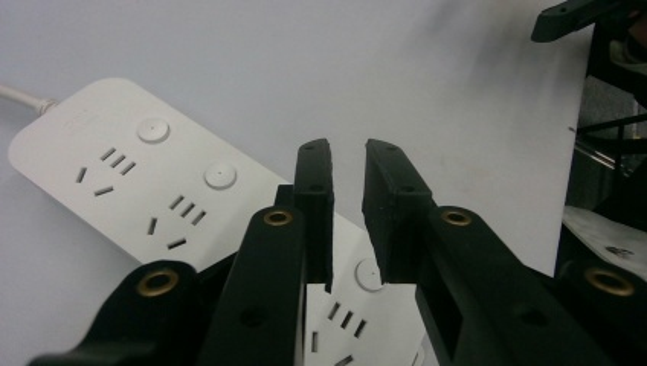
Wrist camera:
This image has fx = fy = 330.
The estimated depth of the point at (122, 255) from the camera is 16 centimeters.
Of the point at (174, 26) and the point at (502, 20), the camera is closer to the point at (174, 26).
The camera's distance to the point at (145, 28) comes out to 24 centimeters.
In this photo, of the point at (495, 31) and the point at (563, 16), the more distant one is the point at (495, 31).
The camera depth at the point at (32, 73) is 21 centimeters.
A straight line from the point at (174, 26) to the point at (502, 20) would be 29 centimeters long.
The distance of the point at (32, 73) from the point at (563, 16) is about 32 centimeters.
